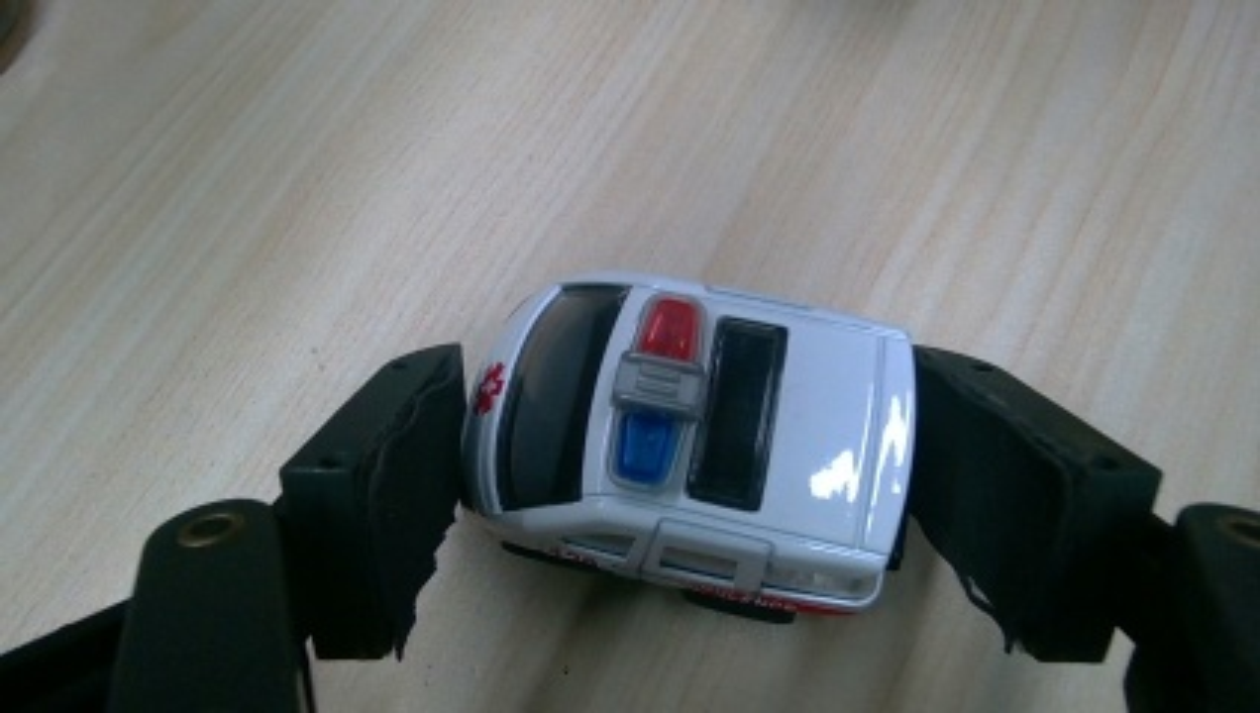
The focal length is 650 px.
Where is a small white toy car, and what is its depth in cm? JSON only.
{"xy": [687, 429], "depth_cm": 7.0}
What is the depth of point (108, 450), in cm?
11.4
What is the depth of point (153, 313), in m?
0.12
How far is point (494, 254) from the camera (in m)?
0.12
